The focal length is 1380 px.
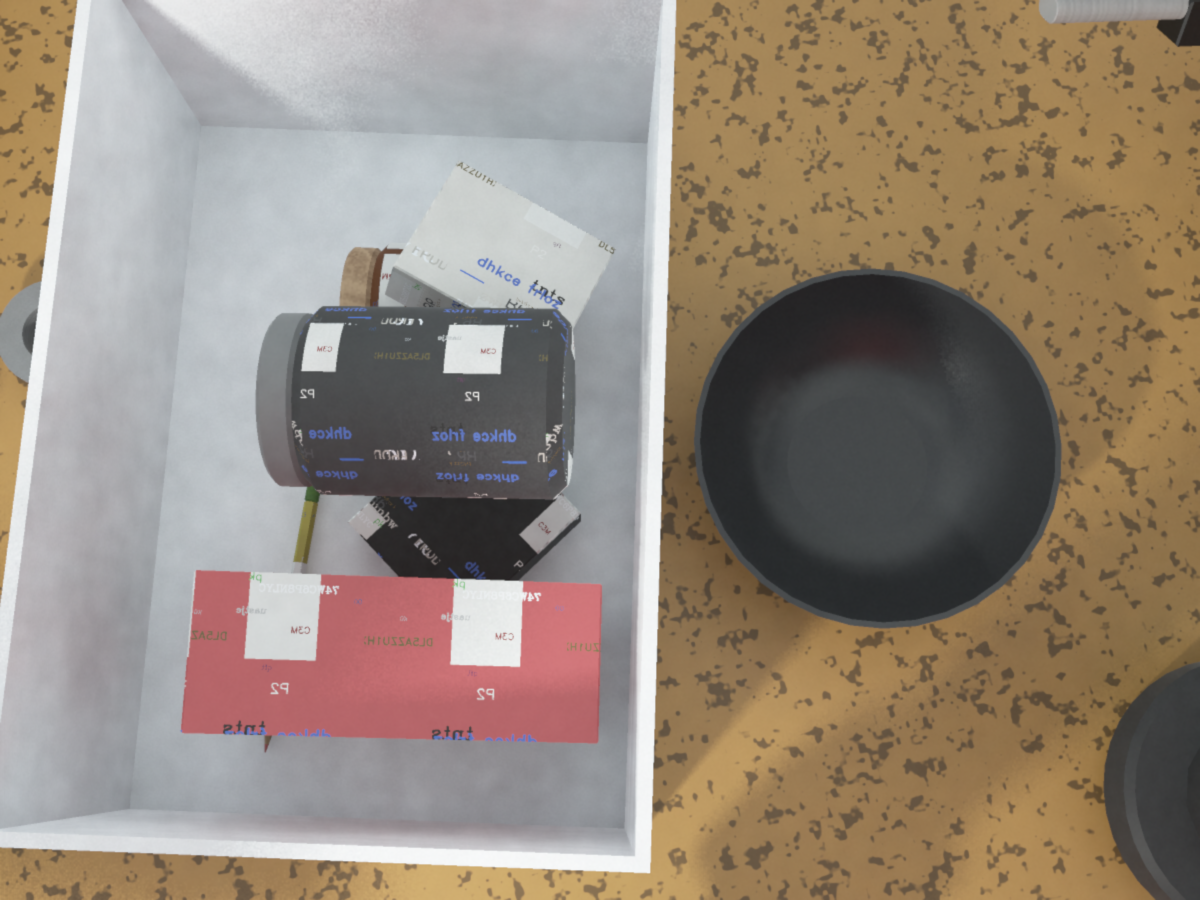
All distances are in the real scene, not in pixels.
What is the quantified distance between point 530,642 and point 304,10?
0.310 meters

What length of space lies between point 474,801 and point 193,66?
0.398 m

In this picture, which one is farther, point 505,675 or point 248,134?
point 248,134

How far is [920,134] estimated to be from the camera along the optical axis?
0.771 metres

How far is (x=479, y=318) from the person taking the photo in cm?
57.0

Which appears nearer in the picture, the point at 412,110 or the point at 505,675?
the point at 505,675

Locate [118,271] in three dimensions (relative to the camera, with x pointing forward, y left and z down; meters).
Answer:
(0.645, 0.226, -0.084)

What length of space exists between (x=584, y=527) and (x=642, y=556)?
142mm

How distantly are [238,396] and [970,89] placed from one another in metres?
0.441

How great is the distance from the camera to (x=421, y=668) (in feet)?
1.909

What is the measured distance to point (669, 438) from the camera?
73.4 cm

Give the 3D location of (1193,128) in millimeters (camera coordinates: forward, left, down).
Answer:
(773, -334, -181)

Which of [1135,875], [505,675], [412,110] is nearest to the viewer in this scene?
[505,675]

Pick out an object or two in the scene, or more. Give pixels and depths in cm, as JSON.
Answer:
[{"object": "box", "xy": [496, 253], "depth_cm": 63.3}]

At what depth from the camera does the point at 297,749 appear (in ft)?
2.285

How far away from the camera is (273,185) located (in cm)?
75.8

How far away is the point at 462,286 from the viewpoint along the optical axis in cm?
62.3

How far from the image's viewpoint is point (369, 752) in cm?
69.6
